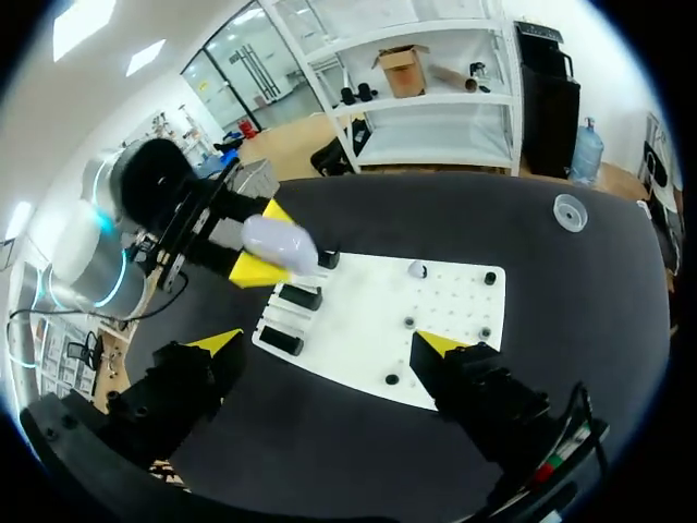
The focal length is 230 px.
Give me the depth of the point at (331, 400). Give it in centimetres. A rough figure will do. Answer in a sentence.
Measured from the camera, the point at (331, 400) is 21 cm away.
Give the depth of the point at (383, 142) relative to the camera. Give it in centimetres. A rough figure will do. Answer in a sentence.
The point at (383, 142) sits 160 cm from the camera.
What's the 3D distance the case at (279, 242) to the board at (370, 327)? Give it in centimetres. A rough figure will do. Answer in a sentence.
The segment joining the case at (279, 242) and the board at (370, 327) has a length of 15 cm.
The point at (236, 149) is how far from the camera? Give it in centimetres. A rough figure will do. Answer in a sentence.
The point at (236, 149) sits 402 cm from the camera.
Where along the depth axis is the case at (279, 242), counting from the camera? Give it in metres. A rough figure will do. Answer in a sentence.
Along the camera's viewing axis, the case at (279, 242) is 0.14 m out.
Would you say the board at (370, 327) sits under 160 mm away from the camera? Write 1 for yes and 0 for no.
0
